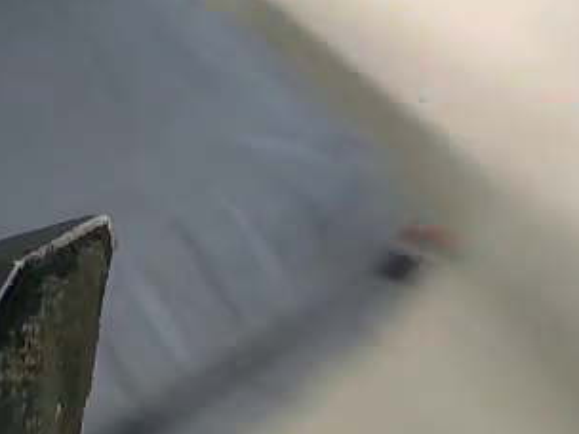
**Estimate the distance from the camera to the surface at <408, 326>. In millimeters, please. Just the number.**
196

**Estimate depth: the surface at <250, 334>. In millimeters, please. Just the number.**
193

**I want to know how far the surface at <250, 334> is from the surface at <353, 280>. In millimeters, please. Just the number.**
30

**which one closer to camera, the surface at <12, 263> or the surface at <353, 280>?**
surface at <12, 263>

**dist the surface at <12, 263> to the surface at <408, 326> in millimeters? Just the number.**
140

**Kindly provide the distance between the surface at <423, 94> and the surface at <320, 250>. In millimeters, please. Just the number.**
63

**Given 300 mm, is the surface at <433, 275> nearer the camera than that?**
Yep.

